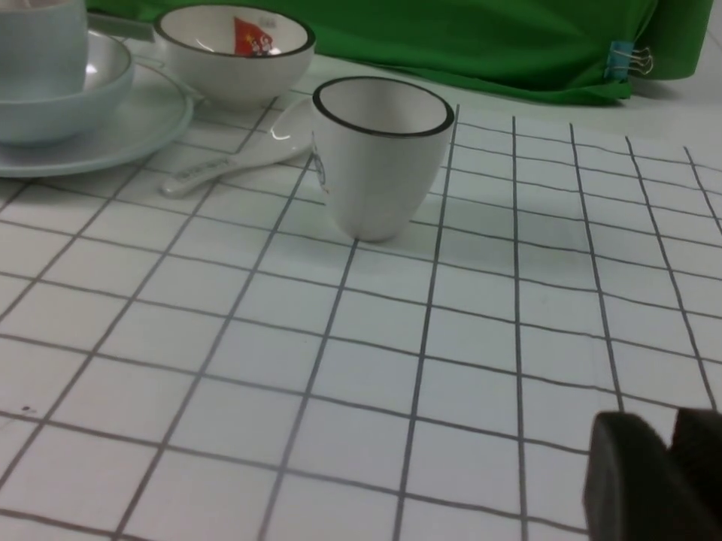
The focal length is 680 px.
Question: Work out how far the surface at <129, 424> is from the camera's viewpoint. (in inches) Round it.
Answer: The camera is 11 inches from the surface at <129, 424>.

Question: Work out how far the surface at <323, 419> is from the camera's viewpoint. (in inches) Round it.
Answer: The camera is 11 inches from the surface at <323, 419>.

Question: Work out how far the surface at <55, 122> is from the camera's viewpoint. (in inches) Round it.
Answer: The camera is 16 inches from the surface at <55, 122>.

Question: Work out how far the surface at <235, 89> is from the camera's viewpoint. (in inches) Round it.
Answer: The camera is 19 inches from the surface at <235, 89>.

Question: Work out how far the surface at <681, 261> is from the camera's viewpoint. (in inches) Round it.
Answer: The camera is 17 inches from the surface at <681, 261>.

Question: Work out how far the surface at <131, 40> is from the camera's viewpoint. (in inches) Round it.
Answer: The camera is 24 inches from the surface at <131, 40>.

